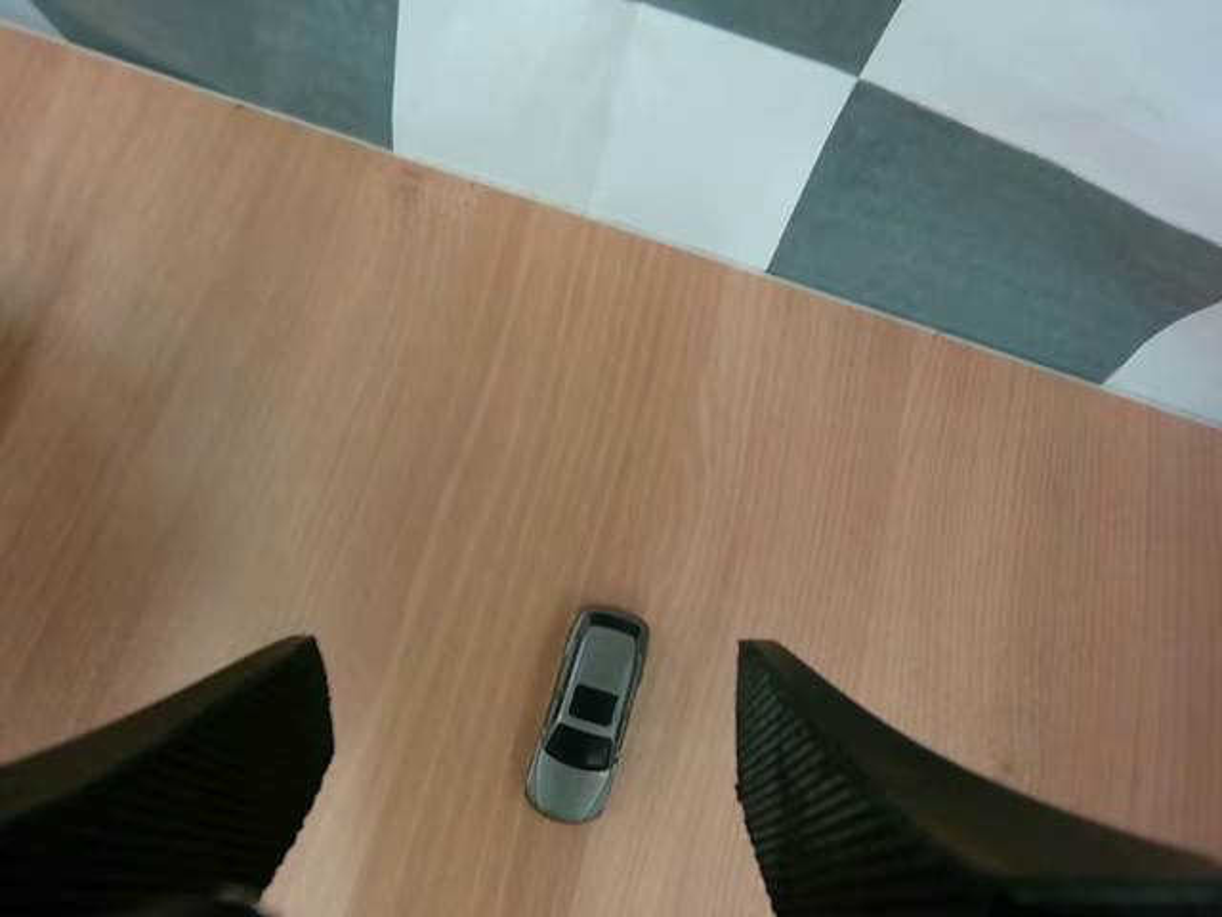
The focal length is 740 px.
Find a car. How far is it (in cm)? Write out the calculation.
Position in the image: (569, 778)
Opposite edges: (558, 820), (619, 609)
Size in pixels = √((619 − 558)² + (820 − 609)²) = 220 px
True size ≈ 6.7 cm
Distance = focal length × true size / size in pixels = 740 × 6.7 / 220 = 22.5 cm
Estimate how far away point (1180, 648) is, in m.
0.290
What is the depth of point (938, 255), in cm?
28.7
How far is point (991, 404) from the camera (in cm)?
30.6
